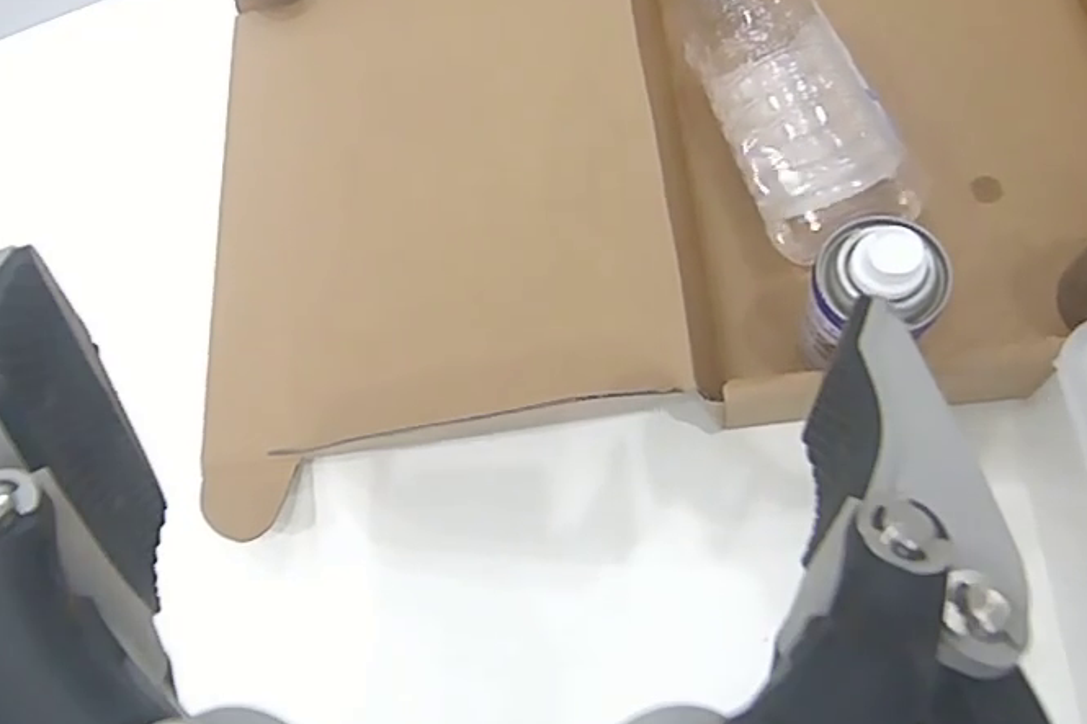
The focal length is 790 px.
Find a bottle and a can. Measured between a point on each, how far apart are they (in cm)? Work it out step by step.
Bottle: pixel (808, 131), depth ~ 33.6 cm
Can: pixel (896, 262), depth ~ 25.8 cm
Difference in the image plane ~ 5.6 cm
Depth difference = 33.6 - 25.8 = 7.8 cm
Total distance = sqrt(difference in the image plane**2 + depth difference**2) = sqrt(5.6**2 + 7.8**2) = 9.6 cm
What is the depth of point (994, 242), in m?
0.347
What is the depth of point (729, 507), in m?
0.345
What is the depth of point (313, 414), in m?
0.401
